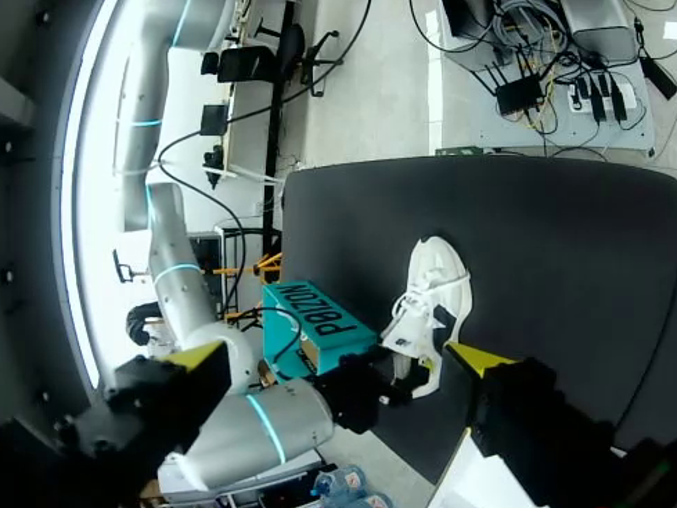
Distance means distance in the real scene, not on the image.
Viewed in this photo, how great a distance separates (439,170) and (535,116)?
727 millimetres

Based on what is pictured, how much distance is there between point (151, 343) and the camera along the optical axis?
2.94 metres

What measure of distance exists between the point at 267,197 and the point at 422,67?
95.22 inches

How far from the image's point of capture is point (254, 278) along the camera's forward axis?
135.51 inches

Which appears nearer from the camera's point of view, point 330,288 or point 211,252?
point 330,288

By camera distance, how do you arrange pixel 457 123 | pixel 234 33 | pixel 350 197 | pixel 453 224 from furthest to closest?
pixel 234 33 → pixel 457 123 → pixel 350 197 → pixel 453 224

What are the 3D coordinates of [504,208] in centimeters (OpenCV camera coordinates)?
(25.5, -6.8, 39.2)

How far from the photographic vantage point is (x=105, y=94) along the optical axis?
6.813 ft

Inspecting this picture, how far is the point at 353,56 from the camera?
1.95m

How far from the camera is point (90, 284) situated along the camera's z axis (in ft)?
8.02

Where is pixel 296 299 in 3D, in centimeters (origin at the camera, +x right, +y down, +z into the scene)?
(-11.8, 13.1, 82.5)

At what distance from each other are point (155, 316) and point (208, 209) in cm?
130.9

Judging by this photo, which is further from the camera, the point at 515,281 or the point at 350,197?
the point at 350,197

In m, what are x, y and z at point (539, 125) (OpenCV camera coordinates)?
(0.748, -0.467, 0.813)

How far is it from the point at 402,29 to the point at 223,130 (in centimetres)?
206.4

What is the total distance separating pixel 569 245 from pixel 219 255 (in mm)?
3008

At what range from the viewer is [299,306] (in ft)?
2.56

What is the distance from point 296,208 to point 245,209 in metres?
2.43

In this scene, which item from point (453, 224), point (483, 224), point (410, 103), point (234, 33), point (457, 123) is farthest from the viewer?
point (234, 33)

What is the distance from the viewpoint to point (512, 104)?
0.86 m

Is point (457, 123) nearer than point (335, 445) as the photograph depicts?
Yes

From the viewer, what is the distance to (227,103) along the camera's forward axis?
103.13 inches

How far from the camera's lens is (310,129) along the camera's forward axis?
261.5 cm
